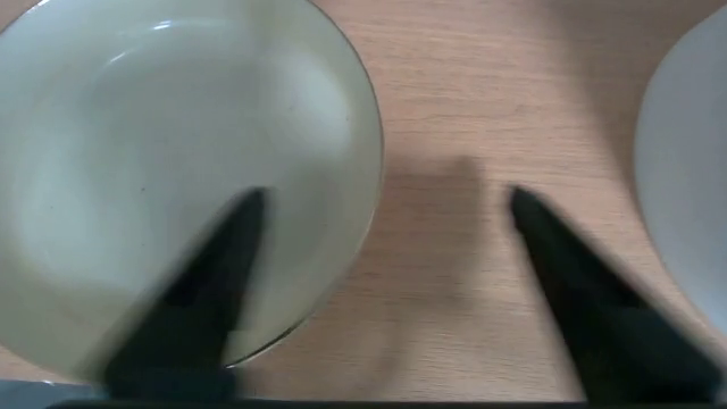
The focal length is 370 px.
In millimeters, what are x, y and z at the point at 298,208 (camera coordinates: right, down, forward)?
(-26, 2, 154)

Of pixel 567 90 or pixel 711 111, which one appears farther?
pixel 567 90

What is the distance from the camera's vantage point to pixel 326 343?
0.471 ft

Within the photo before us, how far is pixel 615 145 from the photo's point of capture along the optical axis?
15.9cm

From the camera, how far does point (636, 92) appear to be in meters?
0.16

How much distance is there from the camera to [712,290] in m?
0.13

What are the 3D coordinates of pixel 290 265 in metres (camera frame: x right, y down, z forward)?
(-0.028, 0.024, 0.145)

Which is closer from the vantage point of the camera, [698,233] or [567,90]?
[698,233]

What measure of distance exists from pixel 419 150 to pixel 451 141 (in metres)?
0.01

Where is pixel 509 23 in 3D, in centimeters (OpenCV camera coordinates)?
(6.9, -8.5, 17.3)

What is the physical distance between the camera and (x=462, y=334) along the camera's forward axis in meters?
0.14

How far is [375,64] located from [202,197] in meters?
0.10

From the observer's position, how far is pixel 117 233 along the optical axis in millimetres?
150

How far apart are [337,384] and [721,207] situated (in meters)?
0.14

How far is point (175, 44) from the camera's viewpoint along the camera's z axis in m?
0.17

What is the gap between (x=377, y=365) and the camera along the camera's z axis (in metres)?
0.14

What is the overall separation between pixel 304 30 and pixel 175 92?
0.210 feet

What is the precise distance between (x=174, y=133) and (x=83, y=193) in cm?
4.3

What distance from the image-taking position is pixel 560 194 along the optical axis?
6.10 inches

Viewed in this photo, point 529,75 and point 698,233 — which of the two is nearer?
point 698,233

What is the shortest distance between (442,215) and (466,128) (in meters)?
0.04
